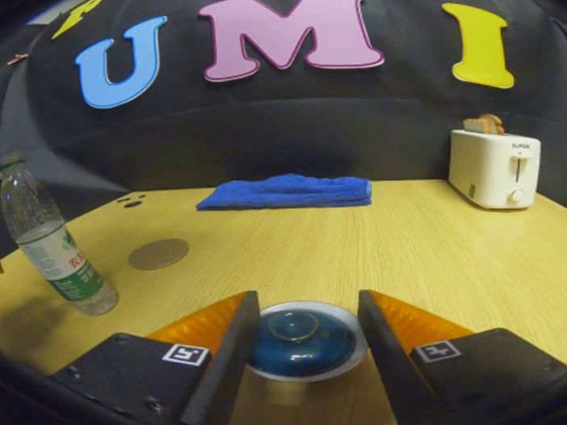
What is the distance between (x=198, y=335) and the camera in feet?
0.310

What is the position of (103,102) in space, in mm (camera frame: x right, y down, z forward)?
(-518, -341, 533)

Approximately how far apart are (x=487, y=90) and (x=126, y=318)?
82.4 cm

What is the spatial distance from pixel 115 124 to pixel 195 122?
26.8cm

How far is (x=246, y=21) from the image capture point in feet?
1.385

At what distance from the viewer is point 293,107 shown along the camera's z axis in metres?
0.536

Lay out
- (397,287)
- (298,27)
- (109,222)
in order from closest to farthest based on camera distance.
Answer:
(397,287)
(298,27)
(109,222)

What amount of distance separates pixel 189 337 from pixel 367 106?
57.3 cm

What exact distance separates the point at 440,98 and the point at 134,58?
31.03 inches

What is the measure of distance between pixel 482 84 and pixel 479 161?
0.258 m

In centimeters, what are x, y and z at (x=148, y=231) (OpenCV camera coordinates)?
(-27.4, 4.6, 47.2)

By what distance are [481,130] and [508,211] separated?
0.192 metres

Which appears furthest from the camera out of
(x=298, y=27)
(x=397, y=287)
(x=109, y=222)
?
(x=109, y=222)

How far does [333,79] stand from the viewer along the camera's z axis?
48.3 cm

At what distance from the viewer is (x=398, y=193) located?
20.84 inches

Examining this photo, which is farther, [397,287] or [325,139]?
[325,139]

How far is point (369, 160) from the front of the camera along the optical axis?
585 millimetres

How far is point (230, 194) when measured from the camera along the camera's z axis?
1.911 feet

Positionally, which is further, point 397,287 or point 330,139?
point 330,139

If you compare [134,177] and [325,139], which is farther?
[134,177]

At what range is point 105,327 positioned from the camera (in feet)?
0.697

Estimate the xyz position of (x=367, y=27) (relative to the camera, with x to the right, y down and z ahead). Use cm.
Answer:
(17.0, -44.8, 39.5)

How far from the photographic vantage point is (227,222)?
48.0 cm
